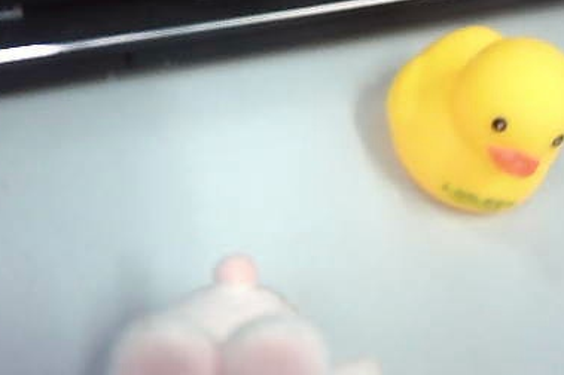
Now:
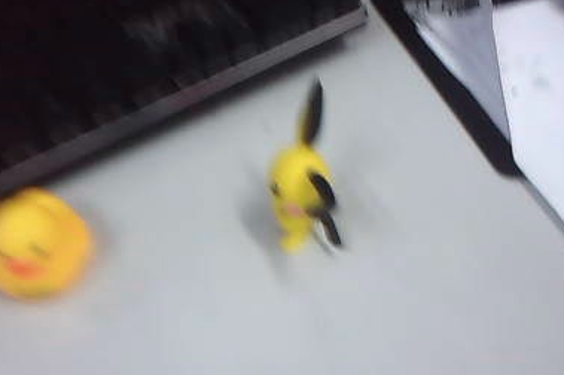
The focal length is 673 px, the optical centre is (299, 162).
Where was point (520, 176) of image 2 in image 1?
out of view
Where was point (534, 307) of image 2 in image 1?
out of view
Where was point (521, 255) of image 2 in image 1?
out of view
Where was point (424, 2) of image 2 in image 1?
out of view
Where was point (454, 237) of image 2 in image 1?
out of view
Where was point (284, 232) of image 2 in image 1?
out of view
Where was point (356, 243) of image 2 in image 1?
out of view
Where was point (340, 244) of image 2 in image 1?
out of view
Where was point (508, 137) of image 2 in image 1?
out of view
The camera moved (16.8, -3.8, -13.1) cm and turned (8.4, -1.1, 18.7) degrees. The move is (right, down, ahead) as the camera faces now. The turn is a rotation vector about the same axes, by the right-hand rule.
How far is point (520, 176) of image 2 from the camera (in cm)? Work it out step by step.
Match in image 1: out of view, so can't triangulate
Depth ~ 36.6 cm
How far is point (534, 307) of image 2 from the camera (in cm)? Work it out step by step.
Match in image 1: out of view, so can't triangulate
Depth ~ 30.5 cm
